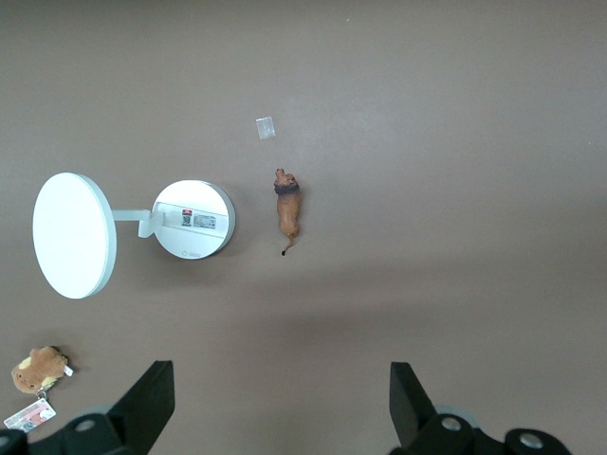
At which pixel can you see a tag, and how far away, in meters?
(31,415), 0.625 meters

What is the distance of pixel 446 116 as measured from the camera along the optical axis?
531 millimetres

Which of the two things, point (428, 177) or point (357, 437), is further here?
point (357, 437)

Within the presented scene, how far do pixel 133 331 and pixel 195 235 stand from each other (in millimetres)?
209

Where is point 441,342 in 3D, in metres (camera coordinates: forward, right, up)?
(0.570, 0.210, -0.173)

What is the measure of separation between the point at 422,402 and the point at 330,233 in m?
0.449

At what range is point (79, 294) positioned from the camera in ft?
1.100

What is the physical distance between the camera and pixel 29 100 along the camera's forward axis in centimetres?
57.0

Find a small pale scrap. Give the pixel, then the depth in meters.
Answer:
(266, 128), 0.550 meters

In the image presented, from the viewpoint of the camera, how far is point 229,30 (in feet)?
1.763

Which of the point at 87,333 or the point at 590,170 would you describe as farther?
the point at 87,333

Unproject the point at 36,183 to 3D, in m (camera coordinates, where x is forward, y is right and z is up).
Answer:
(0.585, -0.434, 0.078)

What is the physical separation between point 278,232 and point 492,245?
0.324 m

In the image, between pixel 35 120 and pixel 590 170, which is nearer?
pixel 590 170

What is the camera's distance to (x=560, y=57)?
20.15 inches

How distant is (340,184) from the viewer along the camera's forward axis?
1.814 feet

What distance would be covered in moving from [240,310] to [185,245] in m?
0.135

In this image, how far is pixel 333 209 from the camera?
55.8 centimetres

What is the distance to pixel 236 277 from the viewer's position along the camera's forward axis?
580 millimetres
